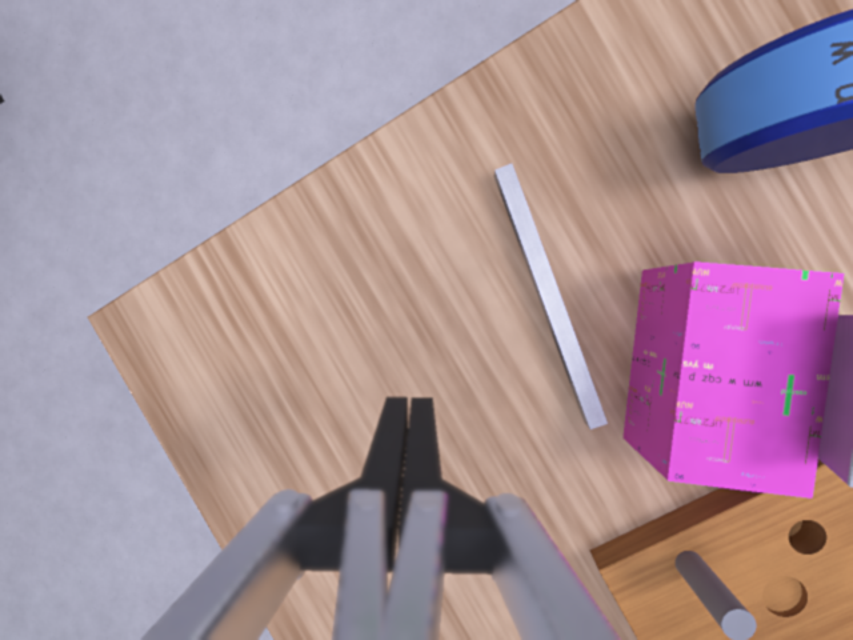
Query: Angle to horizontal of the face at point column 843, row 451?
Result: 69°
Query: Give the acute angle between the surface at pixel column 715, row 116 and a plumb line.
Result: 4°
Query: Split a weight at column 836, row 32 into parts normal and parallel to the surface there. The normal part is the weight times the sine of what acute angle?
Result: 61°
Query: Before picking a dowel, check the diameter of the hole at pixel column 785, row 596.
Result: 2.0 cm
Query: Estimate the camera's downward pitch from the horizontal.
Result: 84°
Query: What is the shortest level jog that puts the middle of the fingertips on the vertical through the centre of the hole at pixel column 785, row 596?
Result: 20.2 cm
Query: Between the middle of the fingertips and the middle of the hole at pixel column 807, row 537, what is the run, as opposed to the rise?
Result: 19.5 cm
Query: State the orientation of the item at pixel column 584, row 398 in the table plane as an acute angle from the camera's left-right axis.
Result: 70°
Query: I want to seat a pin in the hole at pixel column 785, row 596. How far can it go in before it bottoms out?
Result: 0.4 cm
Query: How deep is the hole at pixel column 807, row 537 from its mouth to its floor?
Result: 1.6 cm
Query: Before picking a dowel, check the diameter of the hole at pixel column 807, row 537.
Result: 1.7 cm
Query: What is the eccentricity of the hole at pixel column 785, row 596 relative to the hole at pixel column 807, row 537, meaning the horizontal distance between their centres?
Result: 3.1 cm
